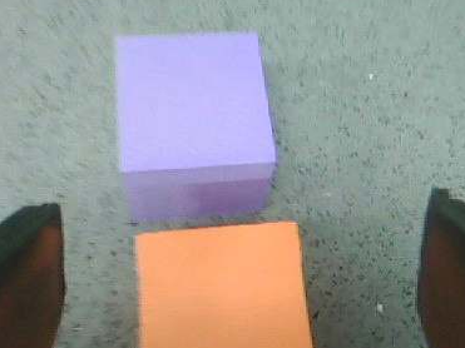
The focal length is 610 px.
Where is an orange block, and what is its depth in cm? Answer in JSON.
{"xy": [226, 329], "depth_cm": 20.7}
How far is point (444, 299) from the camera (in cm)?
10.2
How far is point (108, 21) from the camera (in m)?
0.335
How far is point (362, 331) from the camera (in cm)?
26.7
